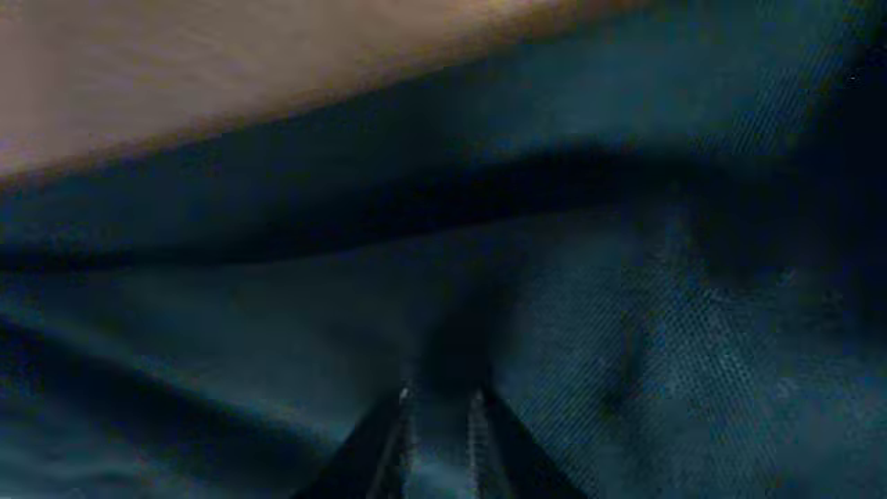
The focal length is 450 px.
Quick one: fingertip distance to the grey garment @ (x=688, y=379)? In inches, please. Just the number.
2
